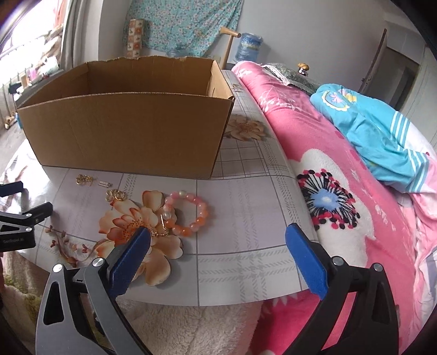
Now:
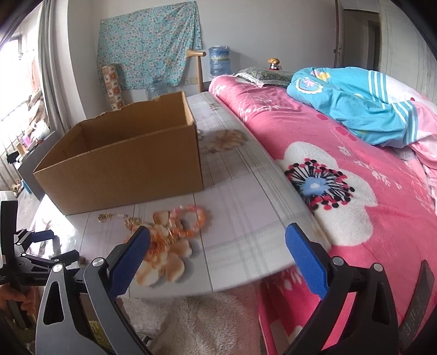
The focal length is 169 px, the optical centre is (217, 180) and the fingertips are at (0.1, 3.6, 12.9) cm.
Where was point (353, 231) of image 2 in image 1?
[352, 257]
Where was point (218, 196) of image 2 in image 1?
[225, 192]
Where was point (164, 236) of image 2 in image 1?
[151, 225]
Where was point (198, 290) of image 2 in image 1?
[182, 302]
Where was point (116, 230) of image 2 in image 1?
[94, 199]
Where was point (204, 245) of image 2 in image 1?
[199, 249]
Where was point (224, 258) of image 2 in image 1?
[219, 270]
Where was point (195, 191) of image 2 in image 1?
[200, 178]
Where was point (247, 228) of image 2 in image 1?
[253, 241]
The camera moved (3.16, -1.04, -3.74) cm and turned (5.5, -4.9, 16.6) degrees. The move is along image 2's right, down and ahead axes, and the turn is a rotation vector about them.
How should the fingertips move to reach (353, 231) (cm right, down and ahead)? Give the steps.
In image 1: (352, 257)
Lens distortion: too large to triangulate
Estimated depth ≈ 16.7 cm
Right of the camera ≈ 18.4 cm
Down from the camera ≈ 6.9 cm
From the fingertips = (right, down, depth) − fingertips = (18.4, 6.9, 16.7) − (0.1, 3.6, 12.9) = (18.3, 3.3, 3.8) cm
If I closed now, would that point be between the fingertips? no
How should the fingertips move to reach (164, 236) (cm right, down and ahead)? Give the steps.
In image 1: (151, 225)
Lens distortion: too large to triangulate
Estimated depth ≈ 21.5 cm
Right of the camera ≈ -7.4 cm
Down from the camera ≈ 7.7 cm
From the fingertips = (right, down, depth) − fingertips = (-7.4, 7.7, 21.5) − (0.1, 3.6, 12.9) = (-7.5, 4.1, 8.6) cm
If I closed now, would that point be between the fingertips? no
